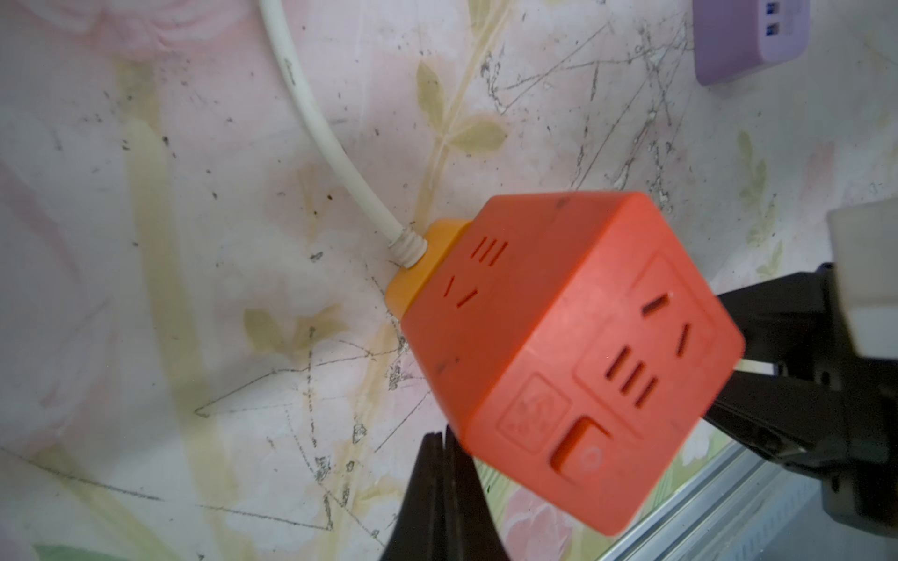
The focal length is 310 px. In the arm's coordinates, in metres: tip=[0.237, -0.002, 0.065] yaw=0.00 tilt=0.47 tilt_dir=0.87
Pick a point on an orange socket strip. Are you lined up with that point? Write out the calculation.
Orange socket strip: pixel (575, 337)
Where the gripper would land: (405, 373)
Error right in the image ≈ 0.017 m
Error up in the image ≈ 0.041 m
Image right, in the arm's axes = (cos(yaw), sin(yaw)) = (cos(0.00), sin(0.00)) = (1.000, 0.000)
Image up, in the arm's axes = (-sin(yaw), cos(yaw)) = (0.000, 1.000)
Move = error right × image right + error up × image up = 0.017 × (1.000, 0.000) + 0.041 × (0.000, 1.000) = (0.017, 0.041) m
Target = tip + move = (0.237, -0.002) + (0.017, 0.041) = (0.254, 0.039) m
Distance to move = √(0.017² + 0.041²) = 0.044 m
Lined up (within 0.02 m)? 0.044 ≥ 0.02, so no
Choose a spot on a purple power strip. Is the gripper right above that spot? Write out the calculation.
Purple power strip: pixel (749, 33)
Where the gripper would land: (405, 373)
Error right in the image ≈ 0.185 m
Error up in the image ≈ 0.160 m
Image right, in the arm's axes = (cos(yaw), sin(yaw)) = (cos(0.00), sin(0.00)) = (1.000, 0.000)
Image up, in the arm's axes = (-sin(yaw), cos(yaw)) = (0.000, 1.000)
Move = error right × image right + error up × image up = 0.185 × (1.000, 0.000) + 0.160 × (0.000, 1.000) = (0.185, 0.160) m
Target = tip + move = (0.237, -0.002) + (0.185, 0.160) = (0.422, 0.158) m
Distance to move = √(0.185² + 0.160²) = 0.245 m
Lined up (within 0.02 m)? 0.245 ≥ 0.02, so no
